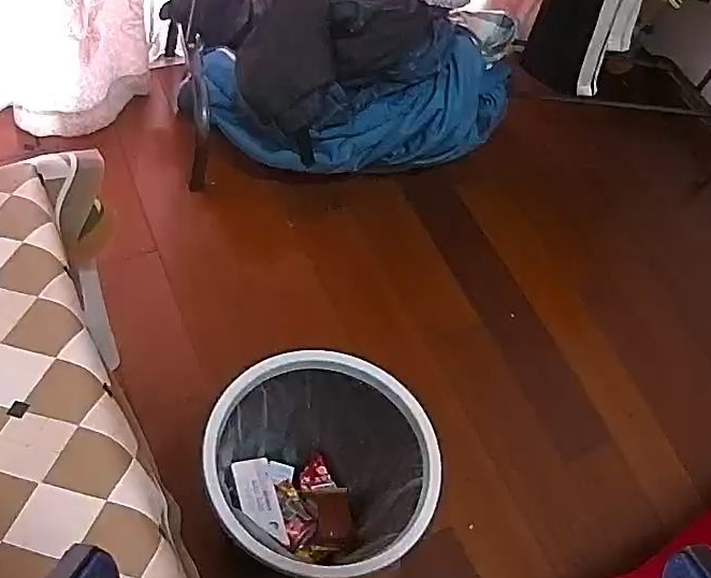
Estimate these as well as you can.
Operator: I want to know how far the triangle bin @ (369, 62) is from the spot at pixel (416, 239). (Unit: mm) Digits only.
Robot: Not in frame.
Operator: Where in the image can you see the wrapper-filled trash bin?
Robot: (323, 371)
